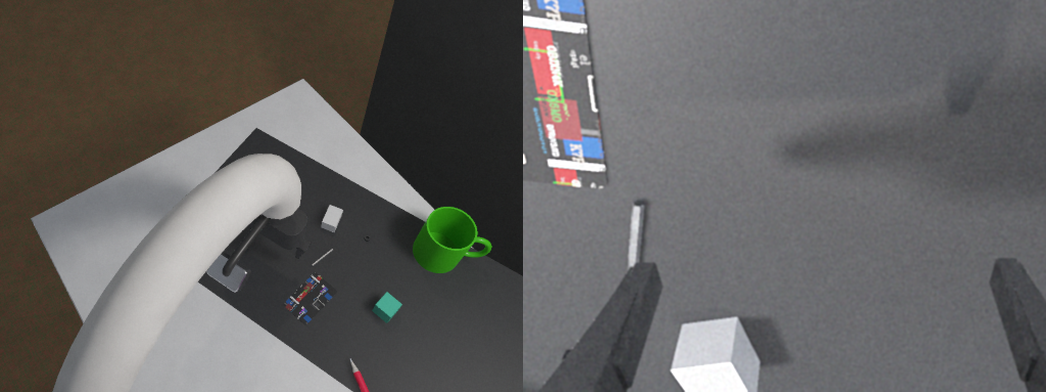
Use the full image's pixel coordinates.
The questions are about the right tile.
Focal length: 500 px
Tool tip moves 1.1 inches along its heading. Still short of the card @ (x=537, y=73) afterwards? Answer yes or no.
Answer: Yes.
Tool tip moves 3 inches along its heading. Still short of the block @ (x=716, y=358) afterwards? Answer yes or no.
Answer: No.
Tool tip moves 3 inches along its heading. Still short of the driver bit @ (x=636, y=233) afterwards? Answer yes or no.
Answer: No.
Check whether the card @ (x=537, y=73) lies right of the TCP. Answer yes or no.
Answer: No.
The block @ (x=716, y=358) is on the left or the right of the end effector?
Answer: Left.
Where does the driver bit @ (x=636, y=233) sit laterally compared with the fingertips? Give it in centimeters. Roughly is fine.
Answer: 8 centimeters to the left.
